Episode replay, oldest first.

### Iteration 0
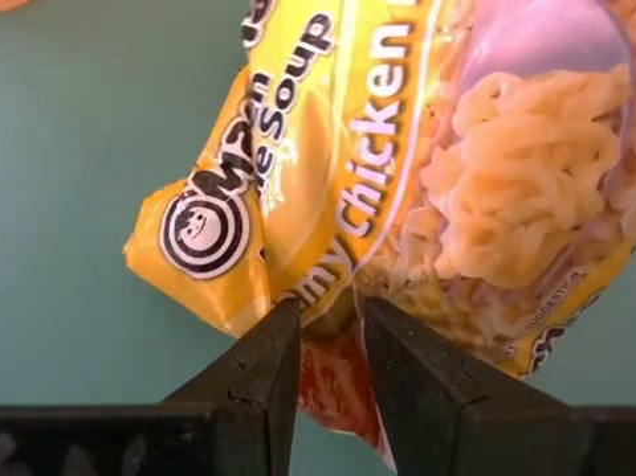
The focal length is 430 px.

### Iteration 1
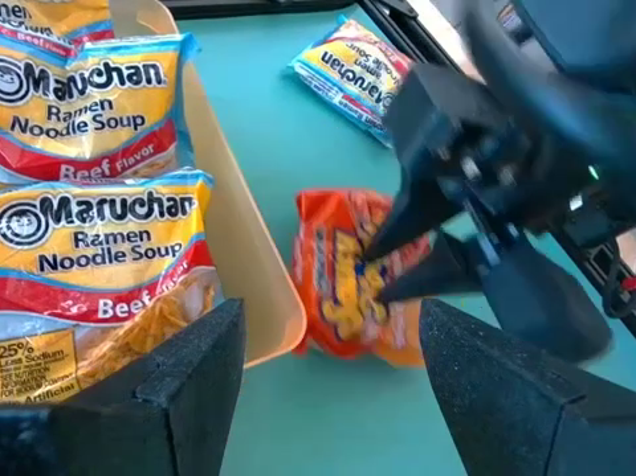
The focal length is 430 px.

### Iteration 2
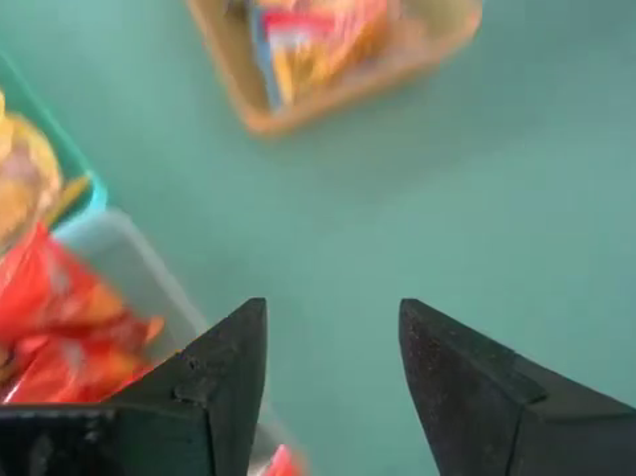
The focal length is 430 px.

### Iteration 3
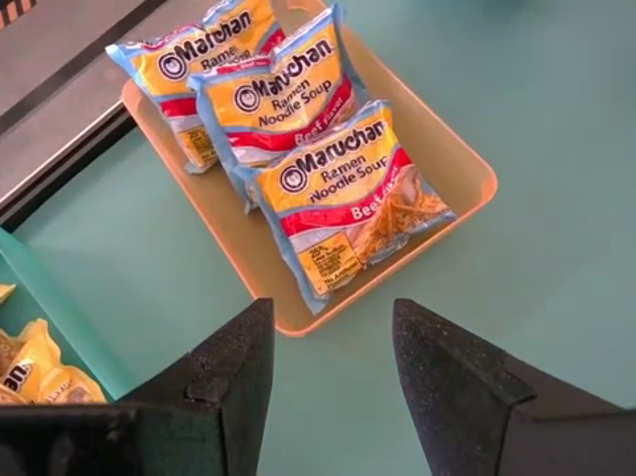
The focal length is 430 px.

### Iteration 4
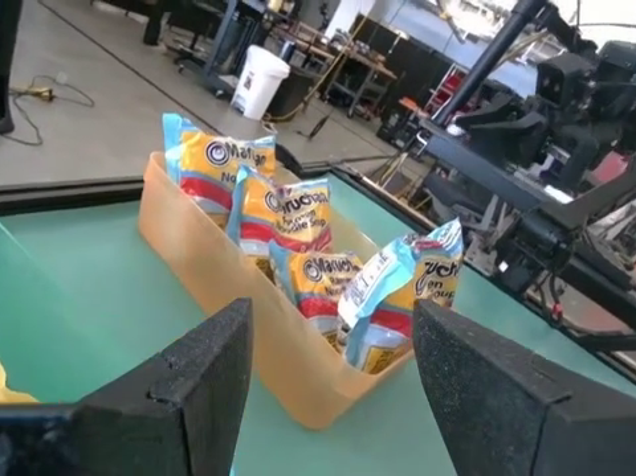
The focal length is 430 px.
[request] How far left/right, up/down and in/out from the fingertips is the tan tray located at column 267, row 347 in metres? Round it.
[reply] Left 0.03 metres, then down 0.11 metres, then forward 0.15 metres.
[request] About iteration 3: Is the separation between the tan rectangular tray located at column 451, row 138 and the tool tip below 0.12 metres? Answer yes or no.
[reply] No.
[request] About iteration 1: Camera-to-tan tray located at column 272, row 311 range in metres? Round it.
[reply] Approx. 0.24 metres.
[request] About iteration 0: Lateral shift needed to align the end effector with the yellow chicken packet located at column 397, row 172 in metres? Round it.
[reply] Right 0.01 metres.
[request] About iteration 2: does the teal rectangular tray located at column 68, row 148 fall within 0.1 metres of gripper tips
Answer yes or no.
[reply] No.
